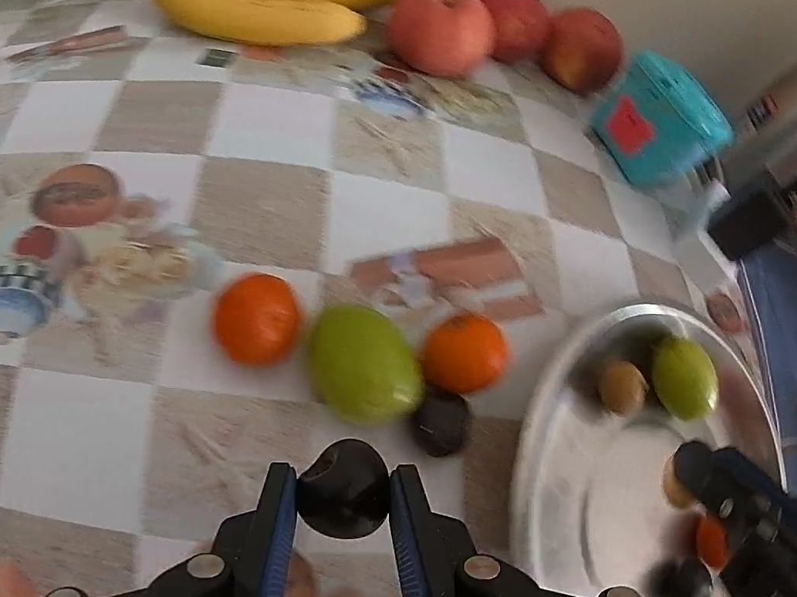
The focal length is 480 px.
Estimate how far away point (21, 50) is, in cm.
23.7
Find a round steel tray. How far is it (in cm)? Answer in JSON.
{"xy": [596, 524], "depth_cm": 19.8}
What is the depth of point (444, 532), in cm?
9.0
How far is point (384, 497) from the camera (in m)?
0.119
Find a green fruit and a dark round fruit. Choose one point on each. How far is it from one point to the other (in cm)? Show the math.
Green fruit: at (365, 370), depth ≈ 17.0 cm
Dark round fruit: at (442, 419), depth ≈ 18.3 cm
Gap in the image plane ≈ 3.7 cm
Depth gap = 18.3 - 17.0 = 1.3 cm
Distance = √(gap in the image plane² + depth gap²) = √(3.7² + 1.3²) = 3.9 cm
